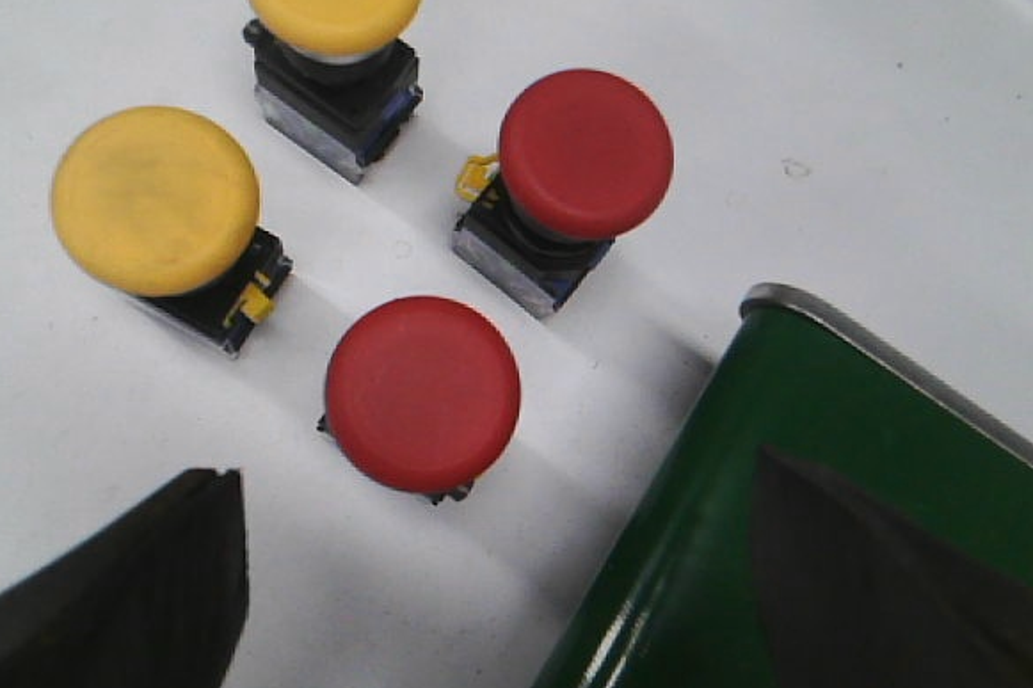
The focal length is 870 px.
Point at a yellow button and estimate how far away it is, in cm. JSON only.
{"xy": [153, 203], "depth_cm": 16.8}
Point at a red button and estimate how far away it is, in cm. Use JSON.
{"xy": [585, 137], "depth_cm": 18.6}
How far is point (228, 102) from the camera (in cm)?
25.3
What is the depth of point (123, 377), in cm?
23.1
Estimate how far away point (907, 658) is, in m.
0.082
